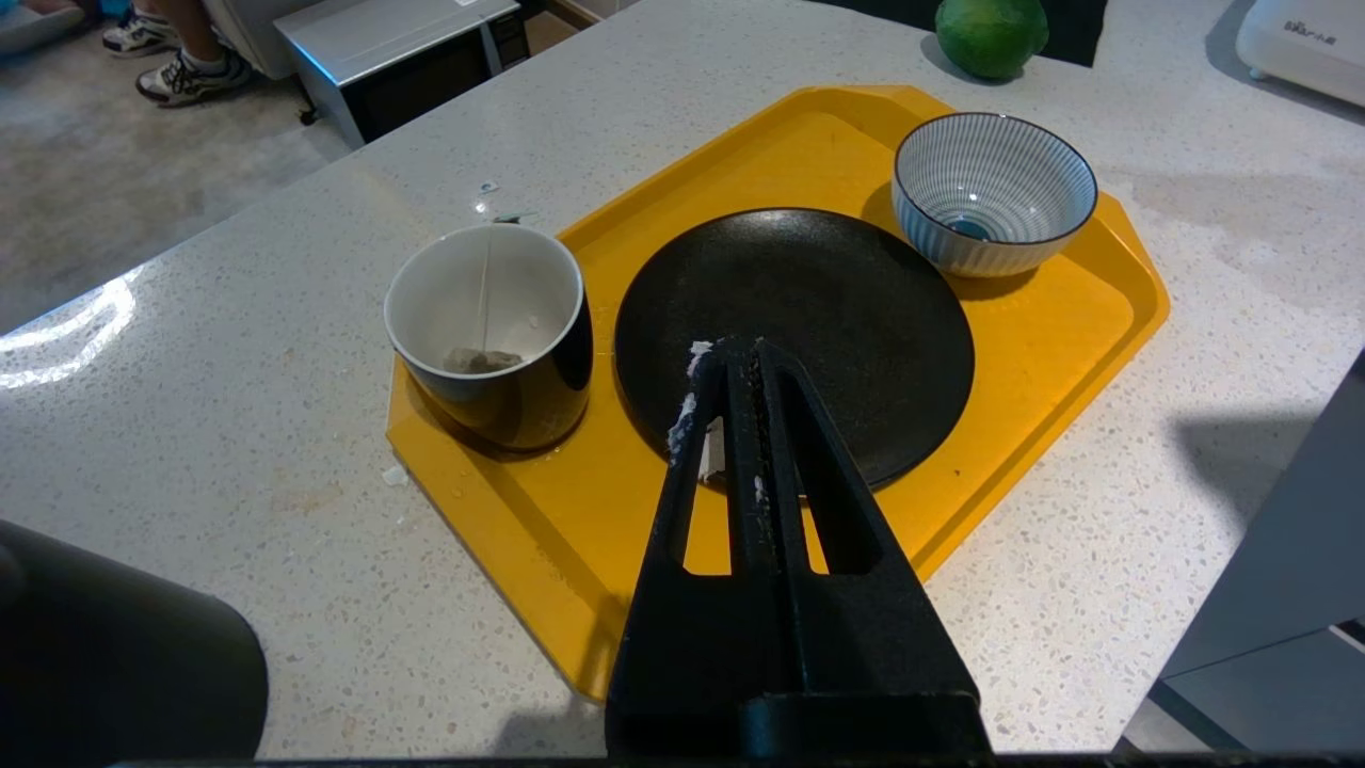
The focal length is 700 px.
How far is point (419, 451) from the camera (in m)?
0.350
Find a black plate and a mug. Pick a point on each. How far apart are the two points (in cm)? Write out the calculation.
Black plate: at (793, 321), depth ≈ 41.5 cm
Mug: at (491, 331), depth ≈ 36.8 cm
Difference across the image ≈ 16.8 cm
Depth difference = 41.5 − 36.8 = 4.7 cm
Straight-line distance = √(difference across the image² + depth difference²) = √(16.8² + 4.7²) = 17.4 cm
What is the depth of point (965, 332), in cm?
39.8
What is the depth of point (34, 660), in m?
0.212
